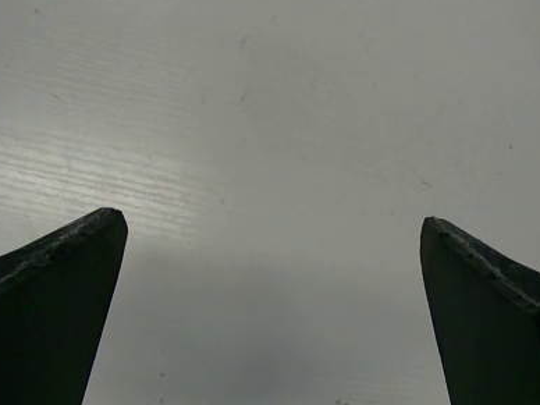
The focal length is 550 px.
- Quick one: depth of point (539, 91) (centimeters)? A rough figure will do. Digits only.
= 41
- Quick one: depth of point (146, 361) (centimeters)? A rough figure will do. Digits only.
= 34
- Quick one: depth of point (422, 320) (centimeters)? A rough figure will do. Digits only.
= 38
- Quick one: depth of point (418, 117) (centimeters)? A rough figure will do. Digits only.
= 39
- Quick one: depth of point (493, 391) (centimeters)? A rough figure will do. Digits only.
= 10
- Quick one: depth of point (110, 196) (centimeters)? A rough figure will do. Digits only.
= 34
